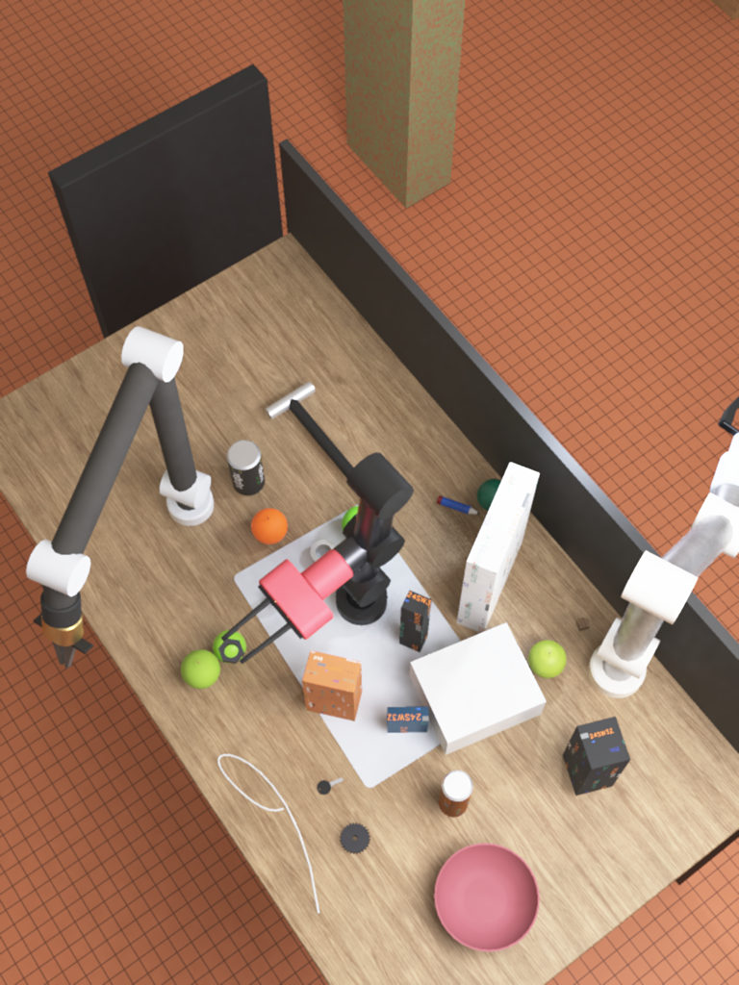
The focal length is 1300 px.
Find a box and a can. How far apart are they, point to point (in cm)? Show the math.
Box: pixel (476, 688), depth ≈ 234.5 cm
Can: pixel (245, 467), depth ≈ 250.4 cm
Difference in the image plane ≈ 58.9 cm
Depth difference = 250.4 - 234.5 = 15.9 cm
Straight-line distance = √(difference in the image plane² + depth difference²) = √(58.9² + 15.9²) = 61.0 cm
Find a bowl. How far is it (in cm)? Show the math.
Location: (487, 896)
Edges: (487, 844), (487, 950)
Apparent span = 950 - 844 = 106 px
True span ≈ 17.6 cm
Depth = focal length × true span / apparent span = 1300 × 17.6 / 106 = 215.8 cm
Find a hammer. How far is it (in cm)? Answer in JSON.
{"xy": [309, 423], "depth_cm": 265.6}
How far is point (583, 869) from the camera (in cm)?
228.5
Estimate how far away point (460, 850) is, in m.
2.25
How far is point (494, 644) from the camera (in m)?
2.38
